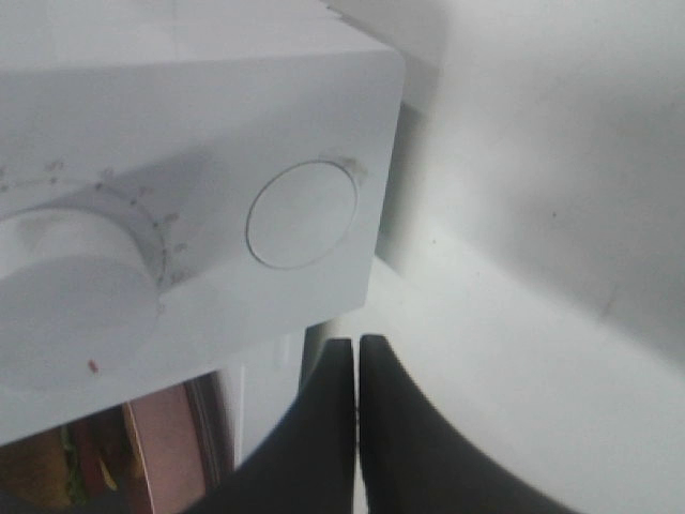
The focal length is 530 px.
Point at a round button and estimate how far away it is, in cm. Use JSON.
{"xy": [302, 214], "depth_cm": 14.7}
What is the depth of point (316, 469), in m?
0.069
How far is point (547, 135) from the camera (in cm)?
13.0
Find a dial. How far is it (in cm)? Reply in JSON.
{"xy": [64, 278], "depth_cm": 10.3}
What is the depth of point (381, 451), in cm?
7.7
